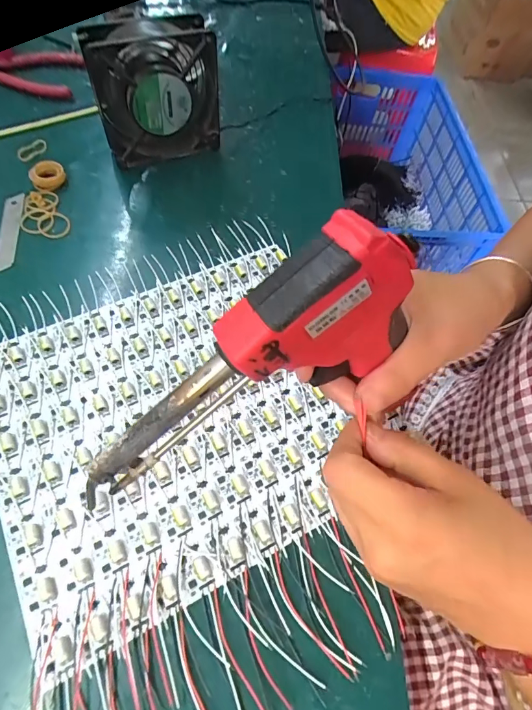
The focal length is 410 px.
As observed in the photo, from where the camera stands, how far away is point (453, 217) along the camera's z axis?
1.08m

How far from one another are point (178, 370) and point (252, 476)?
104 mm

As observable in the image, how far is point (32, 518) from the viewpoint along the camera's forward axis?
0.27 m

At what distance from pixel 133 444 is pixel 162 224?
293 millimetres

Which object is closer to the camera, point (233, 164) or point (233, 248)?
point (233, 248)

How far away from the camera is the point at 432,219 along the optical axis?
1.16m

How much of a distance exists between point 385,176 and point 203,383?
1.36 meters

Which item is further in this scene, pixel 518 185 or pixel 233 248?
pixel 518 185

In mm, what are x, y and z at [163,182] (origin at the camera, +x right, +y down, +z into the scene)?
(-113, -190, 448)

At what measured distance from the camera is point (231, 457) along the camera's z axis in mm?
303

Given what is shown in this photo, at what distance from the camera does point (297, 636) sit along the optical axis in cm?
25.3

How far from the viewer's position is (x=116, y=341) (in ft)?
1.13

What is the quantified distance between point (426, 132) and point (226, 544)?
131.7 centimetres

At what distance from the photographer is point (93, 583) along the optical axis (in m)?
0.26

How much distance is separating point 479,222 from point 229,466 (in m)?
0.90

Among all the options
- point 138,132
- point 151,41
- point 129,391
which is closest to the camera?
point 129,391

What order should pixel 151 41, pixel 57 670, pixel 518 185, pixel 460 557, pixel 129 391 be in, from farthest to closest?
pixel 518 185, pixel 151 41, pixel 129 391, pixel 57 670, pixel 460 557

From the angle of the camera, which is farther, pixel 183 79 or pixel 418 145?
pixel 418 145

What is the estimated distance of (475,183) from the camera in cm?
96.4

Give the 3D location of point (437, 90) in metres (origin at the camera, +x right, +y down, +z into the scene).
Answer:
(0.472, -0.727, 1.115)

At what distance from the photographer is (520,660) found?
0.18 meters

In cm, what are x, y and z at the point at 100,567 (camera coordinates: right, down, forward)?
(-10.8, 13.8, 26.3)

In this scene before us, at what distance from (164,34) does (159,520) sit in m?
0.42
